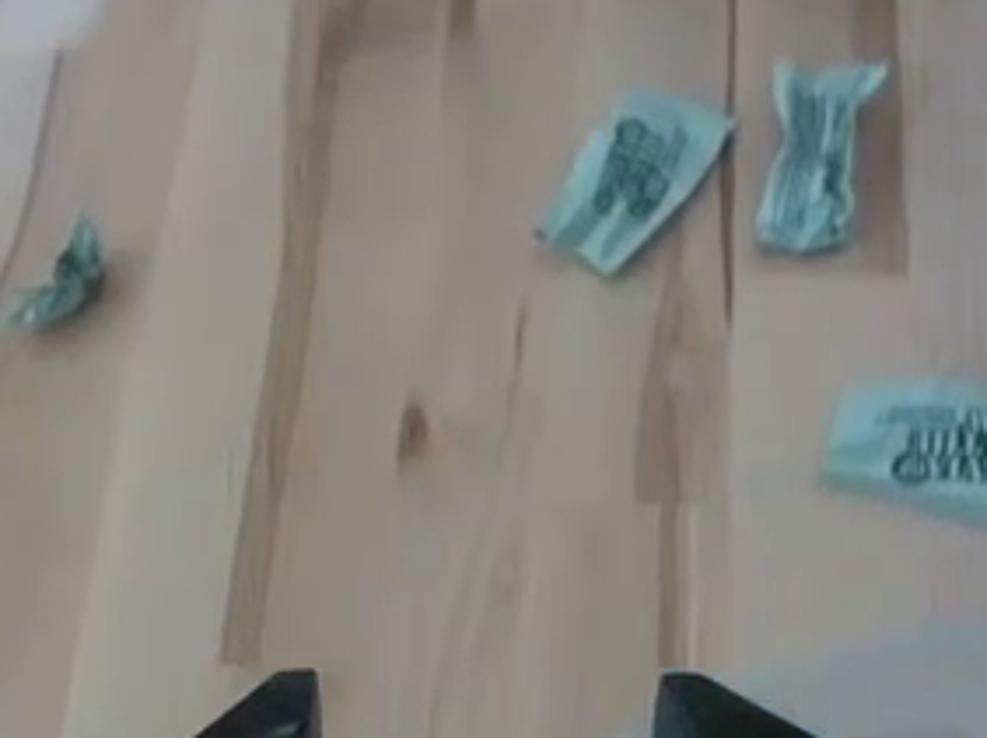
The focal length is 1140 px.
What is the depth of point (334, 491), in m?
0.313
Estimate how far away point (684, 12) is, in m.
0.333
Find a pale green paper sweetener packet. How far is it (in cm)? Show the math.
Position in the image: (957, 449)
Edges: (959, 517), (986, 394)
Apparent span = sqrt((986 - 959)**2 + (517 - 394)**2) = 126 px
True span ~ 3.1 cm
Depth = focal length * true span / apparent span = 1140 * 3.1 / 126 = 28.0 cm
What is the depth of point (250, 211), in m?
0.354
